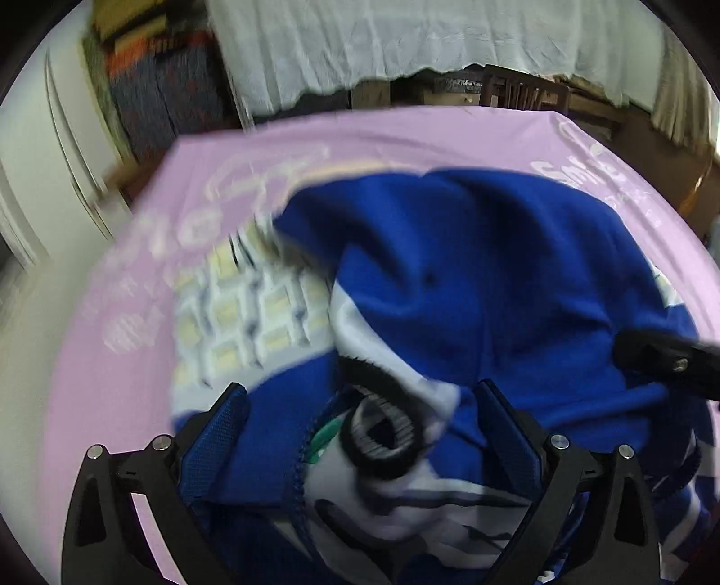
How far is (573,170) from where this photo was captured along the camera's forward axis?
27.2cm

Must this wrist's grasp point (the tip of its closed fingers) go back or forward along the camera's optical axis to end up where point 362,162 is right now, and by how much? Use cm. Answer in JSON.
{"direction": "forward", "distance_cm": 14.7}

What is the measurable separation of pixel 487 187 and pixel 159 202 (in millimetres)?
362

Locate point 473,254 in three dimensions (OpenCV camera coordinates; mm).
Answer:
(41, -19, 94)

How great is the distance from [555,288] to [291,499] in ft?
0.378

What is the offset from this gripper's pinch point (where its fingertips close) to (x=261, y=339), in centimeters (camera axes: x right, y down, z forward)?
(-5.1, -1.9, 0.4)

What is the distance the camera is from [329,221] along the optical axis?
0.113 metres

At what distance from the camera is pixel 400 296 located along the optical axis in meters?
0.093

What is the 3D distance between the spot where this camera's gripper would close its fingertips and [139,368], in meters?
0.150

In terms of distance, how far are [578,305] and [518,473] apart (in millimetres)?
60

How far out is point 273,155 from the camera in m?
0.313

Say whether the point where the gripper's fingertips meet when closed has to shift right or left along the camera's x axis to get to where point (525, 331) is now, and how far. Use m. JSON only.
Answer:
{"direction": "right", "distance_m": 0.060}

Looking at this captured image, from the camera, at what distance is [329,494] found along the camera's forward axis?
8.0 centimetres

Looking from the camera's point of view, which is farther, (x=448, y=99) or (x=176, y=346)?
(x=448, y=99)

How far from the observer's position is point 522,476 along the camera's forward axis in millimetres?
61

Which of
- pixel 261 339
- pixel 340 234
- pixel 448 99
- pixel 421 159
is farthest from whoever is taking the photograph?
pixel 448 99

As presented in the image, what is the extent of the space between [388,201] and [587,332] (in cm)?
9.1

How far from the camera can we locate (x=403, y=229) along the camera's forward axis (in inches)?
3.73

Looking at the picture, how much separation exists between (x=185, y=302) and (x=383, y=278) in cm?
13.4

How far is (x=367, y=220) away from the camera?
9.5 cm

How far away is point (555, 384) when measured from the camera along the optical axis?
0.082 metres

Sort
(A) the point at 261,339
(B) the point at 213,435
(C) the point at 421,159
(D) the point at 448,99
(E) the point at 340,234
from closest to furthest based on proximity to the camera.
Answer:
(B) the point at 213,435 < (E) the point at 340,234 < (A) the point at 261,339 < (C) the point at 421,159 < (D) the point at 448,99

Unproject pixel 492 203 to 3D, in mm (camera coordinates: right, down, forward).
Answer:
(47, -37, 87)

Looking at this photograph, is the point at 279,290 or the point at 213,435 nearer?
the point at 213,435

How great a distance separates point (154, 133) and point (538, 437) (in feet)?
4.788

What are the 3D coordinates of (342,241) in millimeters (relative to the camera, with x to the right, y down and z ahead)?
(-8, -27, 113)

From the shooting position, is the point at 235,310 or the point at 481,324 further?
the point at 235,310
